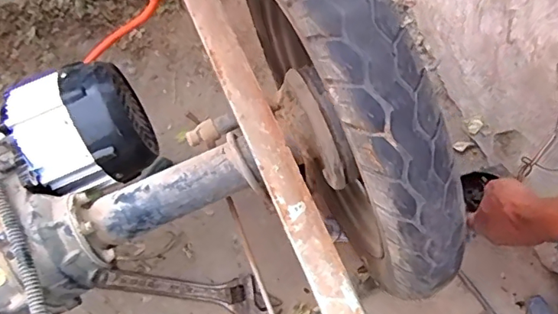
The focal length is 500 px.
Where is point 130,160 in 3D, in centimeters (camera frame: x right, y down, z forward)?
(-16.4, 0.6, 58.2)

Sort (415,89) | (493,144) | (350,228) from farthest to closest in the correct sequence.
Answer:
(493,144) > (350,228) > (415,89)

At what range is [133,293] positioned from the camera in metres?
0.742

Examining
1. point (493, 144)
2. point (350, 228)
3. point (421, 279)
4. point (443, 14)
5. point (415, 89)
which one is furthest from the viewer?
point (443, 14)

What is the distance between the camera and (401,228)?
38.8 cm

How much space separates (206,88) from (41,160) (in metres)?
0.351

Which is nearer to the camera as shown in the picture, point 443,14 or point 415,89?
point 415,89

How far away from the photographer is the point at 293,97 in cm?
55.6

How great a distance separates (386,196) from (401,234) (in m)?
0.038

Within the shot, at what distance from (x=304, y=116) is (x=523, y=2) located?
1.542ft

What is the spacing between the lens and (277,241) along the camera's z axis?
0.746 meters

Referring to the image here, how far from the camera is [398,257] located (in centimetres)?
41.4

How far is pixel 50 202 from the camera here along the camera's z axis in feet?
1.763

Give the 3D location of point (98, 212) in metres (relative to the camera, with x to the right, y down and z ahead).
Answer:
(-0.187, 0.060, 0.546)

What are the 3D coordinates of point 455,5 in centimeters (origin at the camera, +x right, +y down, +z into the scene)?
(29.1, -24.6, 82.3)

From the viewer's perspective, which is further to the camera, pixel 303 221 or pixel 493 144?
pixel 493 144

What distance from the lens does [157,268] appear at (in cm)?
74.9

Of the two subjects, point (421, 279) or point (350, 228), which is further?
point (350, 228)

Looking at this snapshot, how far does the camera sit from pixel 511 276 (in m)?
0.675

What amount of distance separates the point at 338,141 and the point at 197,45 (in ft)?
1.533

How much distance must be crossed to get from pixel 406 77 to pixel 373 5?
5.7 centimetres

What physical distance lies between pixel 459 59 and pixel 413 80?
487 mm

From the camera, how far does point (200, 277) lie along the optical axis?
0.735 metres
